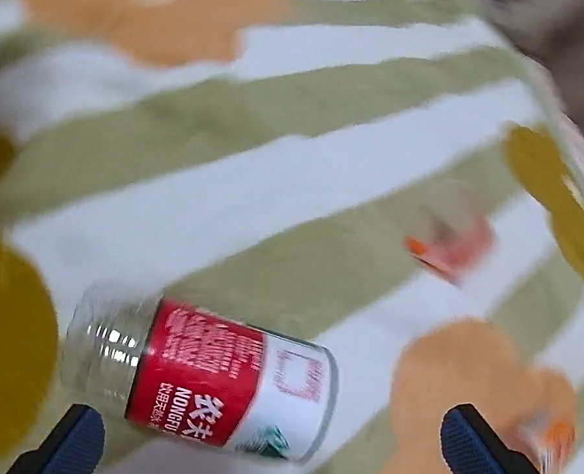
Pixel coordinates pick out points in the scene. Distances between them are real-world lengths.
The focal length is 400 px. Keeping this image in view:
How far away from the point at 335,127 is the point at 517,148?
245 mm

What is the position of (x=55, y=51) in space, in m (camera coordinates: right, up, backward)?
(-0.156, 0.132, -0.218)

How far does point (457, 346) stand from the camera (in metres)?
0.247

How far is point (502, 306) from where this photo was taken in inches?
11.05

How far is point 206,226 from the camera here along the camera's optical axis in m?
0.208

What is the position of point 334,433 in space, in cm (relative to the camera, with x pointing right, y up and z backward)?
(2.3, -9.9, -18.7)

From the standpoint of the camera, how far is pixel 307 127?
27.4cm

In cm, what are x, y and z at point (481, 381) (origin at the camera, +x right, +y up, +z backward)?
(13.3, -9.5, -24.3)

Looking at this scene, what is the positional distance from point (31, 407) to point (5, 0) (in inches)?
12.06

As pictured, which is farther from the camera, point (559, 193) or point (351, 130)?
point (559, 193)

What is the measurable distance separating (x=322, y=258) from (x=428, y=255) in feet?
0.285

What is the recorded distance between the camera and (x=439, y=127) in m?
0.351

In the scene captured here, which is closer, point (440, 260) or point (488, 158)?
point (440, 260)

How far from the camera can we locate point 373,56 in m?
0.364

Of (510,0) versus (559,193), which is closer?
(559,193)

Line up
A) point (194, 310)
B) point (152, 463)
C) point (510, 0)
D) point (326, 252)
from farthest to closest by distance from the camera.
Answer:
point (510, 0) > point (326, 252) > point (194, 310) > point (152, 463)

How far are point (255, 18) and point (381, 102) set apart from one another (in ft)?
0.435

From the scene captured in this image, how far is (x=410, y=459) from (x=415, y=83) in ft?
1.103

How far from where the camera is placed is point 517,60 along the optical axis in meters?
0.509

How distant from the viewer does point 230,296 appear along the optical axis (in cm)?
19.6

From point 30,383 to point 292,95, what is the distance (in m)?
0.248

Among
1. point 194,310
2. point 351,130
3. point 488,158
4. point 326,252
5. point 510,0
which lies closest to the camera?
point 194,310

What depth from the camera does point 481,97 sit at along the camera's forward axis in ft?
1.344
